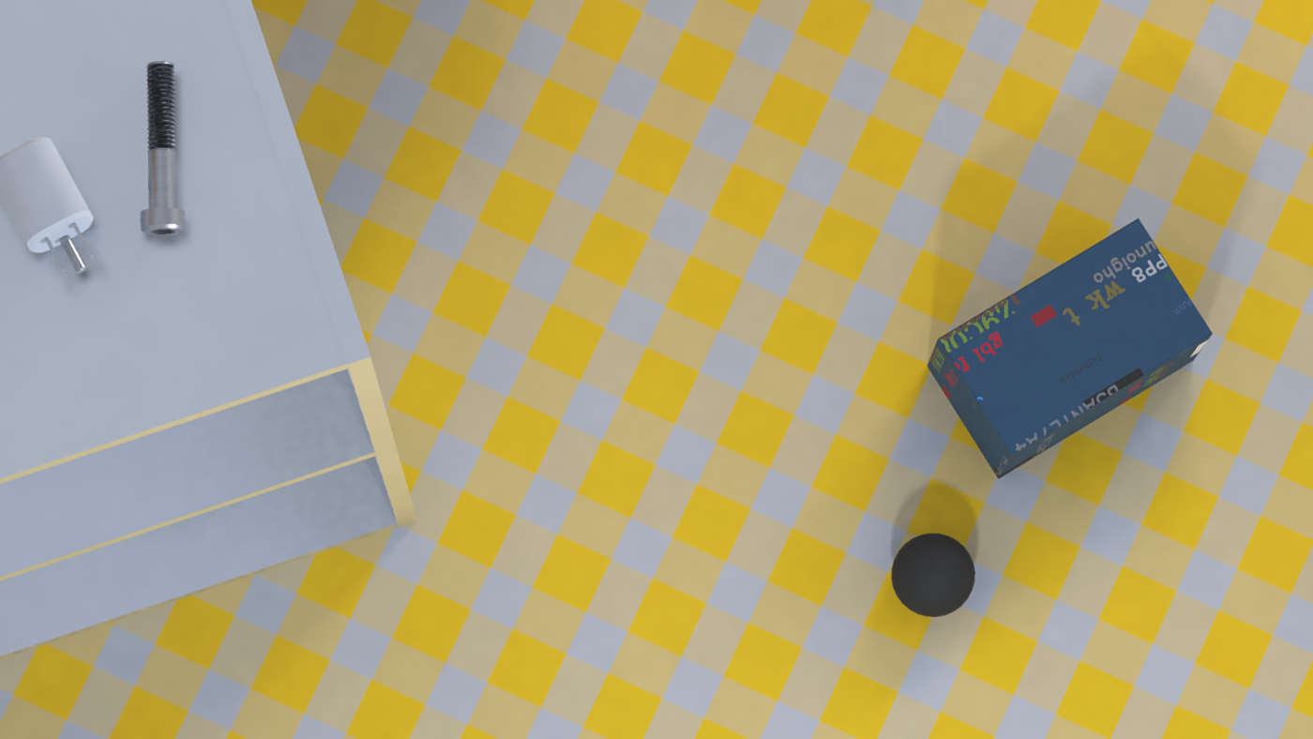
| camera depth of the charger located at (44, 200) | 179 cm |
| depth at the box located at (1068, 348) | 219 cm |
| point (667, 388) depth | 227 cm |
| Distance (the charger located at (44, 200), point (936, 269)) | 63 cm |
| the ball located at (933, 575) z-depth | 221 cm |
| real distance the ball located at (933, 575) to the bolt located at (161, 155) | 56 cm |
